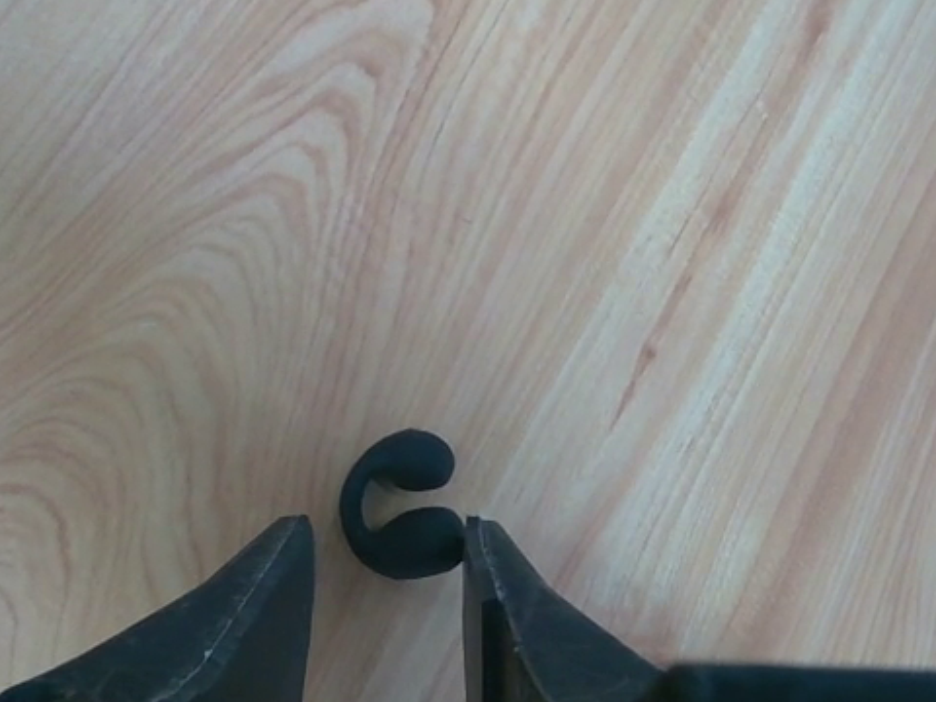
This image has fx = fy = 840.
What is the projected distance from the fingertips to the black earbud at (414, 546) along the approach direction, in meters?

Looks like 0.005m.

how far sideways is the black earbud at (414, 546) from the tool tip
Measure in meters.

For the black earbud at (414, 546): 0.007m to the right.

